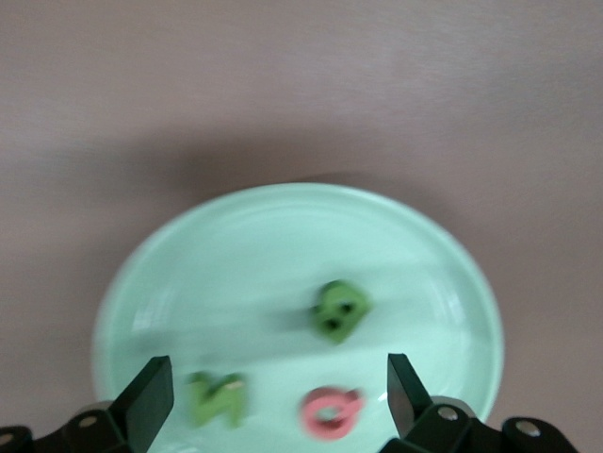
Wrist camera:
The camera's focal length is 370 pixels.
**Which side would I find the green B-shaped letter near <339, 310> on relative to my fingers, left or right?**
Right

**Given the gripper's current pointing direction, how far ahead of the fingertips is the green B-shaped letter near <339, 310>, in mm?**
~24 mm

